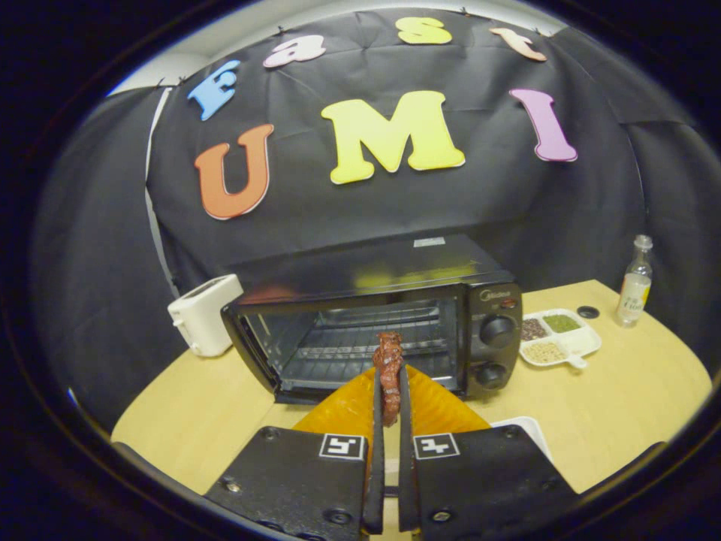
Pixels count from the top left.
distance from camera to pixel (431, 292)? Use millimetres. Tell me briefly.
=> 198 mm or so.
Need to know the nearer one: pixel (208, 230) or pixel (345, 405). Tell me briefly.
=> Pixel (345, 405) is nearer the lens.
How far does the camera sit from pixel (502, 430)? Use millimetres. Tell me briefly.
=> About 55 mm.
depth from camera for pixel (278, 179)
Use millimetres. Tell me briefly.
=> Around 588 mm.
Now find how far pixel (208, 230) is from pixel (390, 101). Use millimetres. Tell me briefly.
=> That's roughly 695 mm.
Compute the depth of pixel (423, 117) in camera coordinates. Use millimetres. Tell me briefly.
=> Depth: 490 mm.
